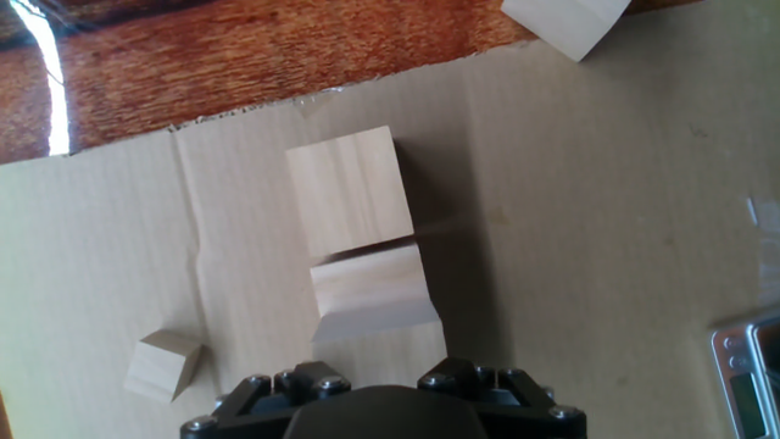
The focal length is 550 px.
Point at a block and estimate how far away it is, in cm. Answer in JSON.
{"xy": [345, 174], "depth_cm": 29.4}
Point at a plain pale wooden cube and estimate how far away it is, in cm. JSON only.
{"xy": [166, 354], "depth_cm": 32.6}
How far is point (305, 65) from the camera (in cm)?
36.0
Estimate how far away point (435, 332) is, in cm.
23.9
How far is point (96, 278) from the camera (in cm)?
35.7
